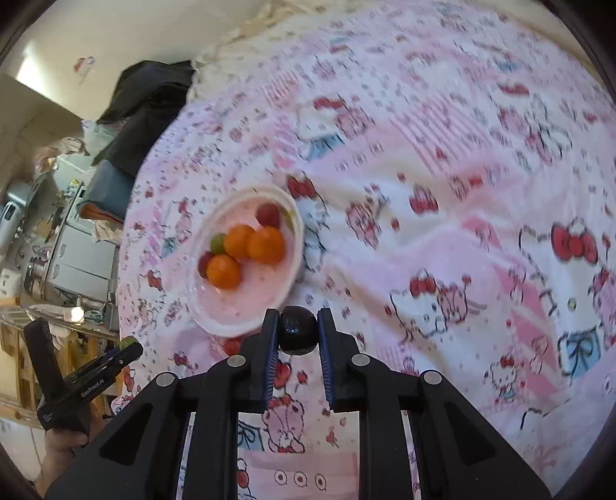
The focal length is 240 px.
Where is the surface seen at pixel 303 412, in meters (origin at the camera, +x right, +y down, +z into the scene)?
(0.005, 0.143, 0.183)

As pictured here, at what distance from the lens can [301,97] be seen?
1.129ft

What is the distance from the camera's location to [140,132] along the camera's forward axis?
66.6 centimetres

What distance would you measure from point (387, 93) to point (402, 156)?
0.122 metres

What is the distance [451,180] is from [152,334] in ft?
1.511

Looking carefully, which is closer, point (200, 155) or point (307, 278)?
point (307, 278)

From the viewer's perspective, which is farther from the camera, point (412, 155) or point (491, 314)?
point (412, 155)

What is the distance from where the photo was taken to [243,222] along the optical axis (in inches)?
12.99

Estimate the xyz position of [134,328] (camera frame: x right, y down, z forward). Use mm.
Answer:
(-334, 149, 385)

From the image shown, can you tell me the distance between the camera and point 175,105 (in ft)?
2.862

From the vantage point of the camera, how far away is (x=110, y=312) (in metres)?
1.262

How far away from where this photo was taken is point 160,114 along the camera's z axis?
0.807 m

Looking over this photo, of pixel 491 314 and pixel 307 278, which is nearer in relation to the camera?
pixel 491 314

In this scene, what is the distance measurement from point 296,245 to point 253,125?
0.976ft

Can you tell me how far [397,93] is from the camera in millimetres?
237

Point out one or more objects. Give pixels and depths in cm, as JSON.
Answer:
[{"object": "plate", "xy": [231, 325], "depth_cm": 25.9}, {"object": "small dark round fruit", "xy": [297, 334], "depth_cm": 10.5}]

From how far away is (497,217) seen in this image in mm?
145

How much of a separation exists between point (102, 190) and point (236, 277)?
539 millimetres
